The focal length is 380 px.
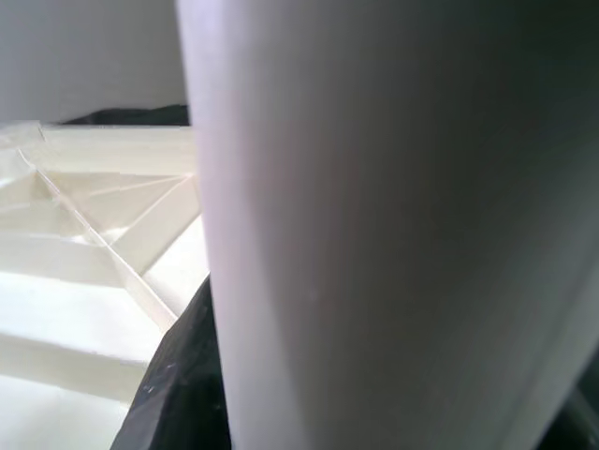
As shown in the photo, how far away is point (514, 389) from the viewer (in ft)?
0.215

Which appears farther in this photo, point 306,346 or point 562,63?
point 306,346

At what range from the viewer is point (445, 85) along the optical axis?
0.128 feet

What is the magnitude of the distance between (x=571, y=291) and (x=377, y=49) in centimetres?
4.8

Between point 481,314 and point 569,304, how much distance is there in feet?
0.053

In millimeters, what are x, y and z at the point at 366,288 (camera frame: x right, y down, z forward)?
(9, 10, 52)

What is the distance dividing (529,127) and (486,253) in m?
0.018

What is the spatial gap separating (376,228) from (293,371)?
3.0 cm

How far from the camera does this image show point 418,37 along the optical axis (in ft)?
0.126

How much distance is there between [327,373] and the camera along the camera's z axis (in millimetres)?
60

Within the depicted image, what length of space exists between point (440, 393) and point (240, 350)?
1.37 inches

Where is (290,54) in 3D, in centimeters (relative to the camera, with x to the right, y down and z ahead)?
(-0.1, -2.0, 4.7)

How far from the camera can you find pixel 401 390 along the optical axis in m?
0.061

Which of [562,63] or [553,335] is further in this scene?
[553,335]

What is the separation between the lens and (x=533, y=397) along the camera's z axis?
0.218 feet

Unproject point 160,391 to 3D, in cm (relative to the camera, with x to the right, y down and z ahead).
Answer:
(-2.3, 2.9, 6.3)

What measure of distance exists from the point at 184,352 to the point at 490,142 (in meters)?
0.059

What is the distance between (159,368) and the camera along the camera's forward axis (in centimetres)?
6.7

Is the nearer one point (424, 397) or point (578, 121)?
point (578, 121)

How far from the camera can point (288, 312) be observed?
5.7 cm

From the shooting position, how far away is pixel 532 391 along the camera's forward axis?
66mm
